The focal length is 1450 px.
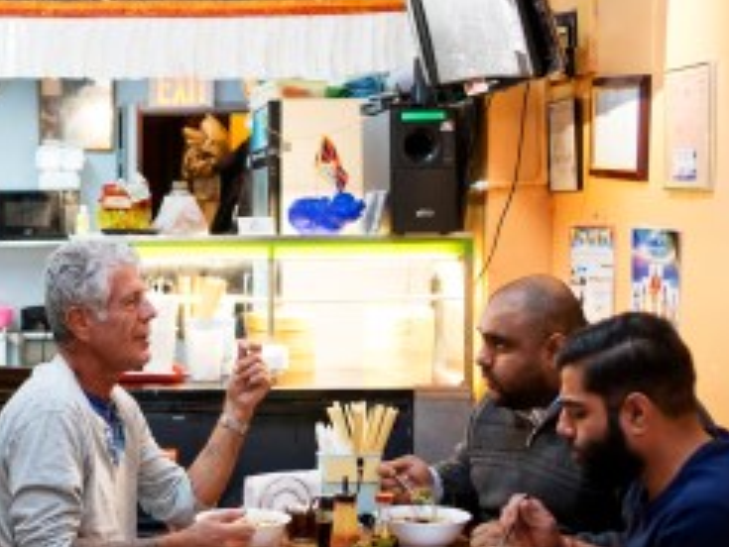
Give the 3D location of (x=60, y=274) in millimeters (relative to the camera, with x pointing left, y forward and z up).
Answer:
(729, 3445, -5)

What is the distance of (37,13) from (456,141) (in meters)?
1.89

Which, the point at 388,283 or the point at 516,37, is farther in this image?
the point at 388,283

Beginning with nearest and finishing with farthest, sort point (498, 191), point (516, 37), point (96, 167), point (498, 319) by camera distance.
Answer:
point (498, 319) → point (516, 37) → point (498, 191) → point (96, 167)

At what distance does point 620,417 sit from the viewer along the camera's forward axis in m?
3.13

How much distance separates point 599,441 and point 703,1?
6.05 ft

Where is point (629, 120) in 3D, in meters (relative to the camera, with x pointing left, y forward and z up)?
(-0.88, 5.05, 0.52)

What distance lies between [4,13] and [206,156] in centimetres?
123

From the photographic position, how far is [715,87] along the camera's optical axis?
14.5 feet

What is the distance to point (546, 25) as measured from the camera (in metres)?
4.97

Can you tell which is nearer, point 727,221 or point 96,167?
point 727,221

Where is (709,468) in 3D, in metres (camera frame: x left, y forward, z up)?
(-0.65, 2.94, -0.37)

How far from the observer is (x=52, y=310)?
11.4 feet

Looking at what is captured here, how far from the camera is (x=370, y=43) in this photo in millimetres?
6450

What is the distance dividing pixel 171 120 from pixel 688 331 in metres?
6.29

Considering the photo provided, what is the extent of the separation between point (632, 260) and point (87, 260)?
226 centimetres

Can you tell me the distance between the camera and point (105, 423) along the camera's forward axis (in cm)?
352

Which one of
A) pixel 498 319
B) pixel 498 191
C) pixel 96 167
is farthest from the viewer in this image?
pixel 96 167

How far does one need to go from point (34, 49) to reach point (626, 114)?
259cm

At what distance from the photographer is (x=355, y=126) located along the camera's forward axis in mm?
6374

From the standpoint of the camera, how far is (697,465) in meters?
2.98

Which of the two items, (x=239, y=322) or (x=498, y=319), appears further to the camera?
(x=239, y=322)

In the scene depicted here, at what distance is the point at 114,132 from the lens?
34.7 feet
